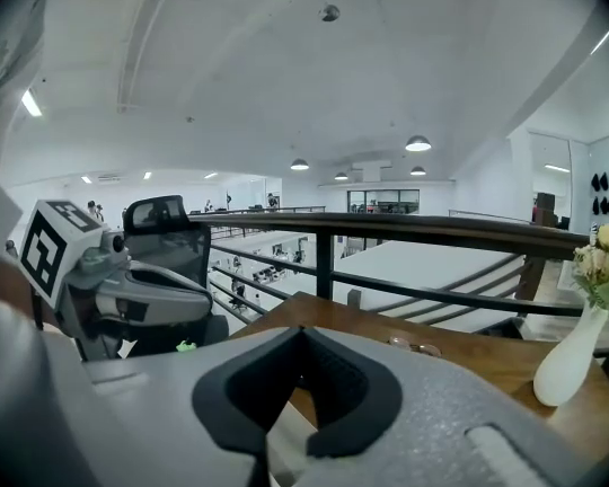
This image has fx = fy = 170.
Point <336, 104> sits 2.94 meters from the camera.
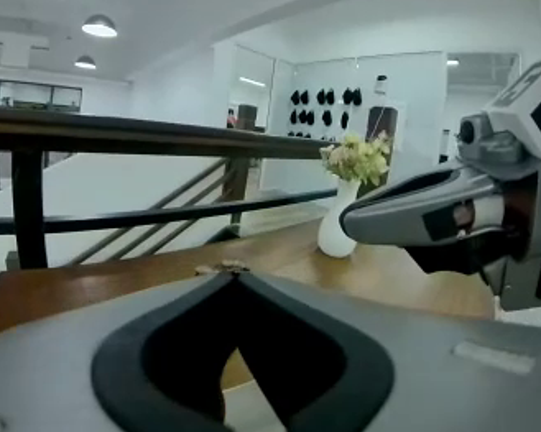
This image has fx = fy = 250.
Point <413, 73> sits 2.82 meters from the camera.
